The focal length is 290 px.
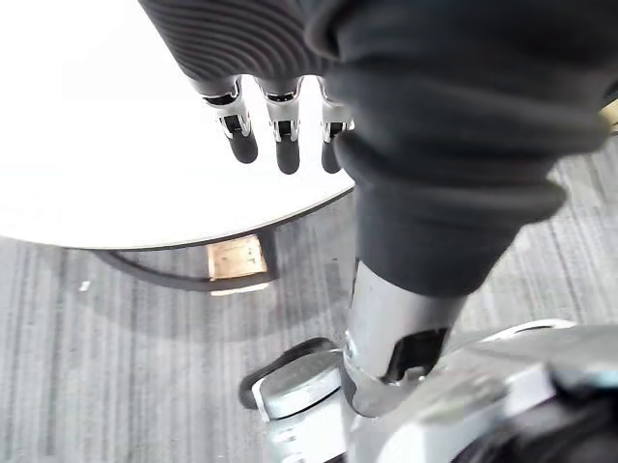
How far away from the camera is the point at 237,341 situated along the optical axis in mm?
557

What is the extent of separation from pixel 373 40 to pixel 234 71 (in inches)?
2.03

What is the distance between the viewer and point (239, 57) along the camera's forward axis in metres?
0.079

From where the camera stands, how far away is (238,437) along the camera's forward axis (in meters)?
0.518

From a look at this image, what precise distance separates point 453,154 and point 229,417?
0.605 metres

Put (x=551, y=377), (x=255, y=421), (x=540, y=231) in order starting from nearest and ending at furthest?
(x=551, y=377)
(x=255, y=421)
(x=540, y=231)

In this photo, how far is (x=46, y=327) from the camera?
52.9 cm

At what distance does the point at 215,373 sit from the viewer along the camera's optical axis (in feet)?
1.772

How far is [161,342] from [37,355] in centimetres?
21.5

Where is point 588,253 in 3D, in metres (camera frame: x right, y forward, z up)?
(0.586, 0.630, -0.027)

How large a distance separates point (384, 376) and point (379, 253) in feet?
0.149

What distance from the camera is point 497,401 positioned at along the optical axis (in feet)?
0.502

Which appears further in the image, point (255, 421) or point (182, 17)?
point (255, 421)

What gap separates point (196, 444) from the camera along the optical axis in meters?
0.510

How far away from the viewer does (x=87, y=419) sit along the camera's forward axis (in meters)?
0.502

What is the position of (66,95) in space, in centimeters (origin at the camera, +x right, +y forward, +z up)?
(-19.1, 21.9, 11.0)

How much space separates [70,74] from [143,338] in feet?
1.529

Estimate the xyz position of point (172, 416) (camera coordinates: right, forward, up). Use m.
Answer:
(-0.258, 0.517, -0.311)

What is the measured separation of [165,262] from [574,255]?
2.803 feet

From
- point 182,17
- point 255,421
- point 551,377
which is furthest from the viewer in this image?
point 255,421

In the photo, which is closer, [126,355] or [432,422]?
[432,422]

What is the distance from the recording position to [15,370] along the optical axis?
50.8 centimetres

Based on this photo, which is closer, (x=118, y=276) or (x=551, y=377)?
(x=551, y=377)
